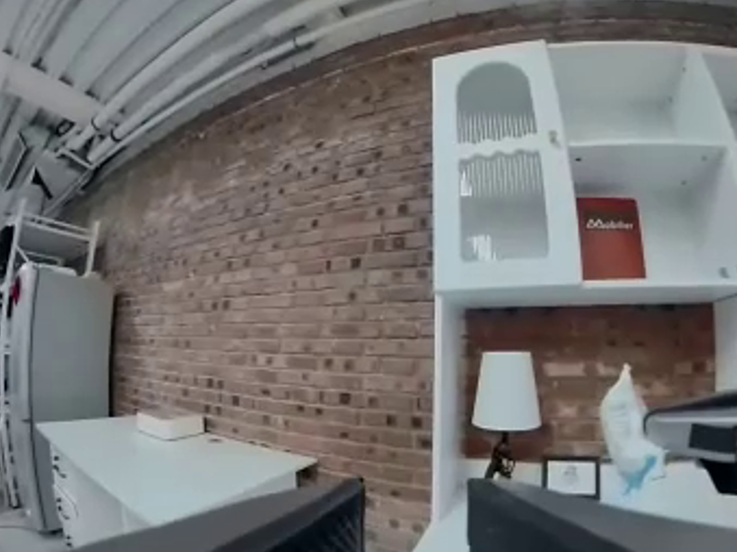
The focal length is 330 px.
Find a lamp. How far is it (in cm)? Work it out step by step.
Position in the image: (505, 396)
Endpoints: (475, 415), (538, 415)
Size in pixels = 538 − 475 = 63 px
Real size ≈ 14.3 cm
Distance = focal length × real size / size in pixels = 330 × 14.3 / 63 = 74.9 cm
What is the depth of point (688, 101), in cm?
65.1
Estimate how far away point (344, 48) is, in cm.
131.1
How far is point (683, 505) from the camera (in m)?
0.608
